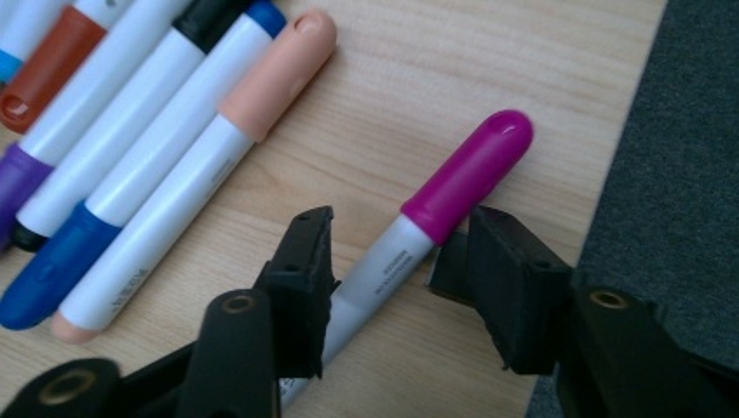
The blue-capped marker at pixel (49, 276) lies, in relation to the peach-capped marker at pixel (255, 103), on the left side of it in the image.
If the blue-capped marker at pixel (49, 276) were picked up and set down at the magenta cap at pixel (462, 182), it would have traveled across the image to the right.
the on-screen vertical direction for getting the peach-capped marker at pixel (255, 103) to the blue-capped marker at pixel (49, 276) is down
The vertical direction in the picture that takes the magenta cap at pixel (462, 182) to the peach-capped marker at pixel (255, 103) is up.
